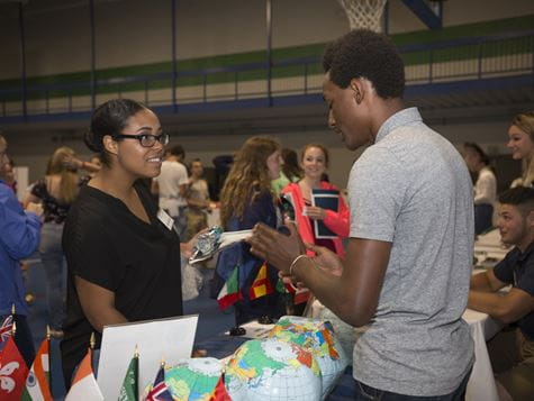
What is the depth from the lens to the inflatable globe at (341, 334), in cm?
150.9
